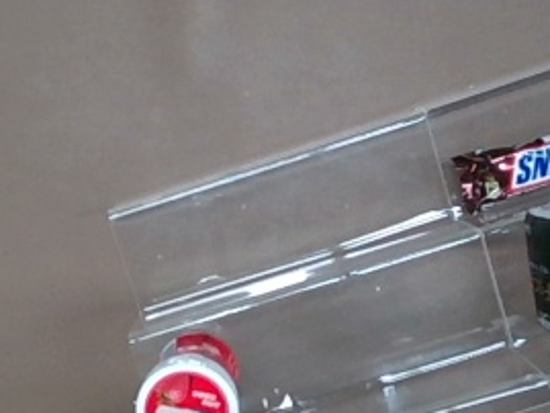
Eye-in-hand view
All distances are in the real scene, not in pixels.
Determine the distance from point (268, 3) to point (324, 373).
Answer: 10.4 inches
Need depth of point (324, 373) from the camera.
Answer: 23.0 inches
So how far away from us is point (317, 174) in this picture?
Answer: 22.7 inches
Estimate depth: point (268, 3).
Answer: 22.6 inches
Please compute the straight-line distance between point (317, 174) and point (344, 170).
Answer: 0.7 inches
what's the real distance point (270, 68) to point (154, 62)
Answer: 3.2 inches
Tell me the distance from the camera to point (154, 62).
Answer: 22.7 inches
